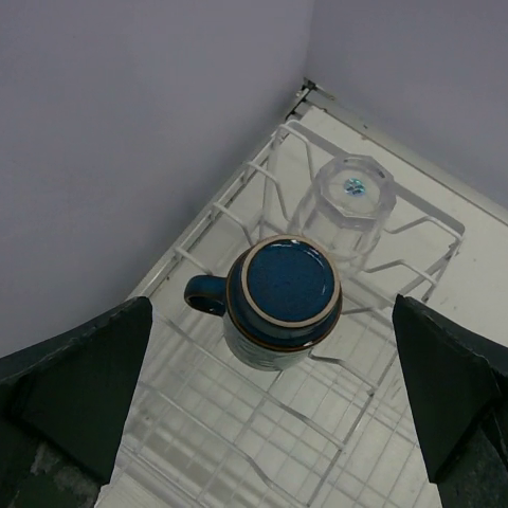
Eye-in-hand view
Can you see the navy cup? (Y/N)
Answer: Y
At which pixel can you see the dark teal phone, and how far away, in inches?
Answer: not found
